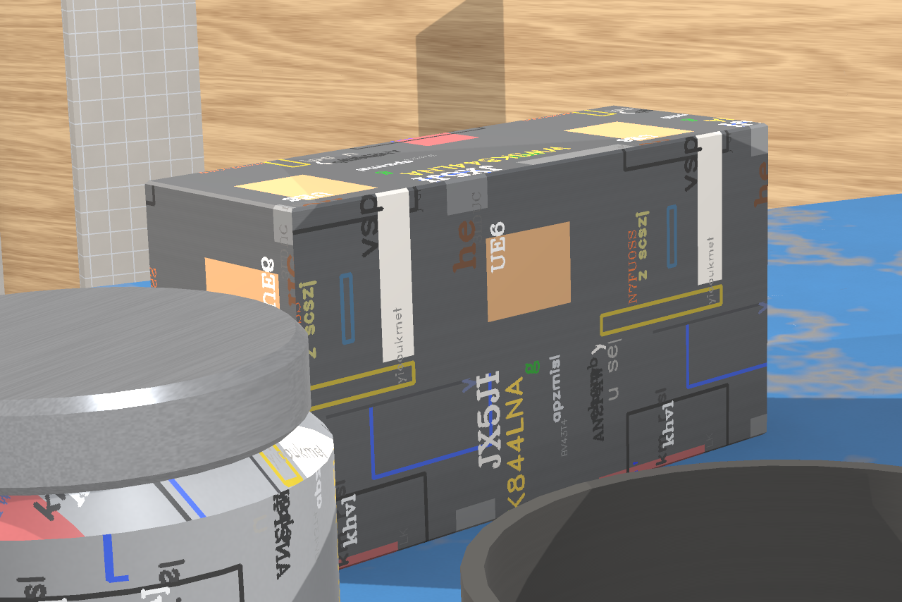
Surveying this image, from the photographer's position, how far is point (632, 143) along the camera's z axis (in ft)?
1.984

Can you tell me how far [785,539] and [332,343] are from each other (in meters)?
0.233

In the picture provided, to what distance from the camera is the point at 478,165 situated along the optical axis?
577 millimetres

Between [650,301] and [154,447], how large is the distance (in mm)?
300

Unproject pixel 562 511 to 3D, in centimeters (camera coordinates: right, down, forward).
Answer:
(1.5, 2.9, 30.5)

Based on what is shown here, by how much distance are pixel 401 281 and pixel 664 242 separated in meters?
0.096

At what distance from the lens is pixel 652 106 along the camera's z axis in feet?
12.755

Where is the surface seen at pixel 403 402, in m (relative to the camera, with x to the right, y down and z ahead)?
(-0.012, 0.026, 0.556)

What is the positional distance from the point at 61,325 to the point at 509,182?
21.7 cm

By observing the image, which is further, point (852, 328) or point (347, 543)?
point (852, 328)

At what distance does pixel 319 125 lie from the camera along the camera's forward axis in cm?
429.5

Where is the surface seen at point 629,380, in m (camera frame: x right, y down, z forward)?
(0.050, 0.022, 0.611)

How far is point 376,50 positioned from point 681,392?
3.600 metres

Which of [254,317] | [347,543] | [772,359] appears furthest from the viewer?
[772,359]

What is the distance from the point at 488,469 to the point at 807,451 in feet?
0.360

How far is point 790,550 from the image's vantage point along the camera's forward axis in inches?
12.55

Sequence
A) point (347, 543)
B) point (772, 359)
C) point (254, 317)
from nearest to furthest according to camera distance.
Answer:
point (254, 317), point (347, 543), point (772, 359)

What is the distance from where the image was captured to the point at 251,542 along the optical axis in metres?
0.339

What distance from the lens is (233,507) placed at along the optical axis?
336mm

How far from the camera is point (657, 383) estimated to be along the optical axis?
0.619m

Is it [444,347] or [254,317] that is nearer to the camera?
[254,317]

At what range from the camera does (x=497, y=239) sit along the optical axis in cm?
56.9
